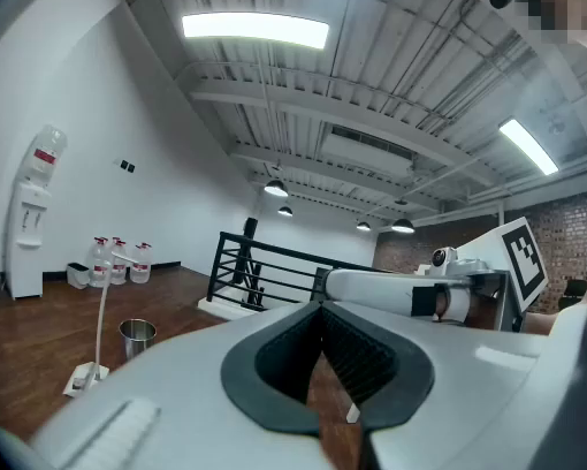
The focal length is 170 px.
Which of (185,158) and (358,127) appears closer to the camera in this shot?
(358,127)

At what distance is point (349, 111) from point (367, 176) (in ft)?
6.97

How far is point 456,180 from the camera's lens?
239.3 cm

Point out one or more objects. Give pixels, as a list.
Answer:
- trash can [136, 334]
- dustpan [89, 371]

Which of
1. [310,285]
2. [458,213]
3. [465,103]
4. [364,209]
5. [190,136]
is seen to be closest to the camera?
[465,103]

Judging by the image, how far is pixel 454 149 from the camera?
68.74 inches

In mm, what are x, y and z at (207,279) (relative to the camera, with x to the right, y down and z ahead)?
(-1612, 837, 3154)

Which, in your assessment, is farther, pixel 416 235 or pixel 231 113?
pixel 416 235

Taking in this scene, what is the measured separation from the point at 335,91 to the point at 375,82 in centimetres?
54.1

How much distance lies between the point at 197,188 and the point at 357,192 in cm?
433.1

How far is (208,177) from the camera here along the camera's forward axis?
349.2 cm

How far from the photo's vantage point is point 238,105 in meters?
2.49

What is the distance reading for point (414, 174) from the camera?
97.18 inches

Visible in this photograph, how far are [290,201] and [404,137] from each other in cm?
438.1

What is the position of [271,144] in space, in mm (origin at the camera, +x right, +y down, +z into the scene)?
(-541, -1994, 3593)

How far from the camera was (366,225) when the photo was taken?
17.831 feet

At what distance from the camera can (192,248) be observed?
3.70 meters

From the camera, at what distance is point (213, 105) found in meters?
2.60
